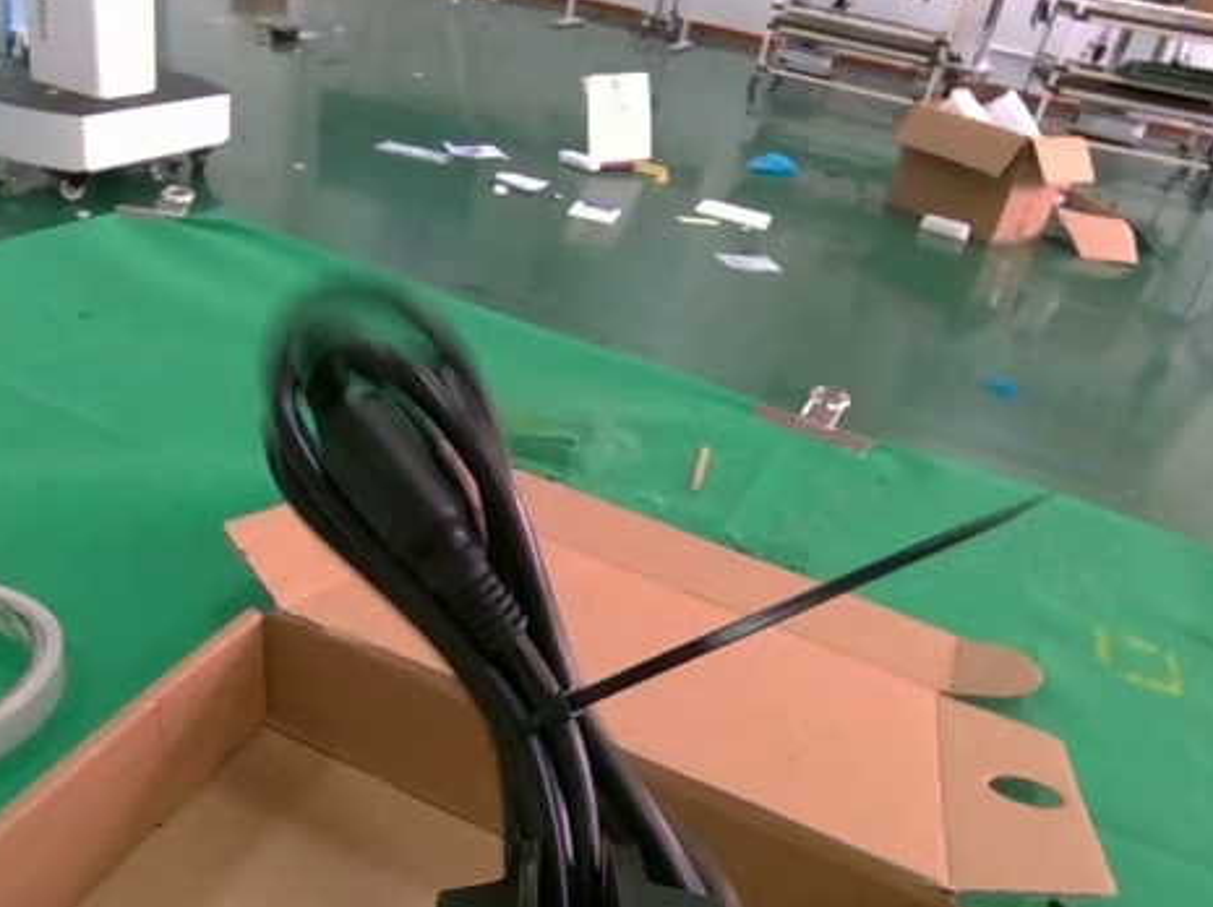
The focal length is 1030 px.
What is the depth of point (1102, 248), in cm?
394.1
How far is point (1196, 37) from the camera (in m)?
5.293
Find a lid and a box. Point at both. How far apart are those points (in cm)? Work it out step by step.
Lid: at (820, 723), depth ≈ 38.3 cm
Box: at (995, 178), depth ≈ 368.0 cm
Difference in the image plane ≈ 202.6 cm
Depth difference = 368.0 - 38.3 = 329.7 cm
Total distance = √(difference in the image plane² + depth difference²) = √(202.6² + 329.7²) = 387.0 cm
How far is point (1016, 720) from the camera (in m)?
0.423
